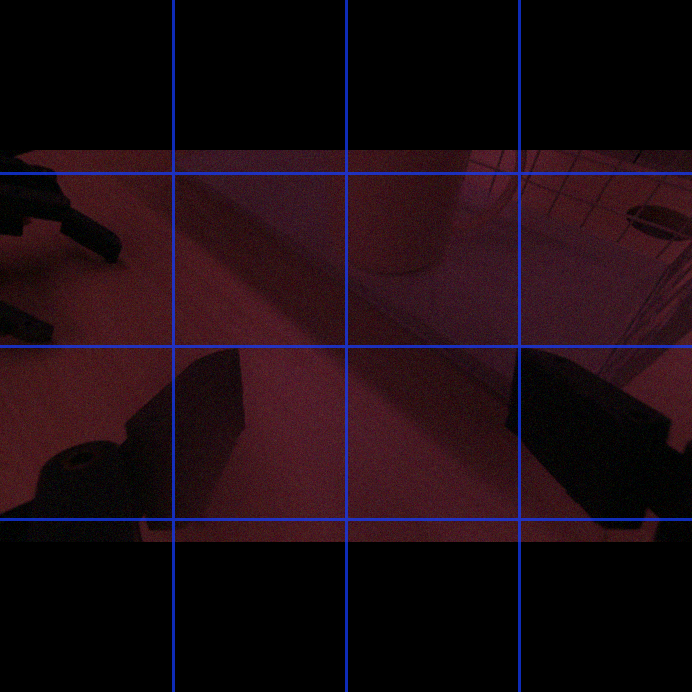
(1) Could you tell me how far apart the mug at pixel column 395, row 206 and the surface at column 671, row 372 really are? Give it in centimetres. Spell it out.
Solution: eighteen centimetres
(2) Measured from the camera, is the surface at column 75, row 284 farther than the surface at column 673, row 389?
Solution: yes
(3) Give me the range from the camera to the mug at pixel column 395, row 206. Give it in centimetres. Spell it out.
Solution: nineteen centimetres
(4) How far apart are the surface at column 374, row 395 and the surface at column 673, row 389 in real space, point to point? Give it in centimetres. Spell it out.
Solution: seventeen centimetres
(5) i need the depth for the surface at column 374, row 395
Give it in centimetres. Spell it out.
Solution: twenty centimetres
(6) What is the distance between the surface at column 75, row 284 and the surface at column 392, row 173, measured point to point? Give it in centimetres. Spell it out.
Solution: twenty-four centimetres
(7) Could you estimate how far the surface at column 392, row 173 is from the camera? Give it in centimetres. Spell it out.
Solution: eighteen centimetres
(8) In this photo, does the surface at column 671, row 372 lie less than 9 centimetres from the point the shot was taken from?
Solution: no
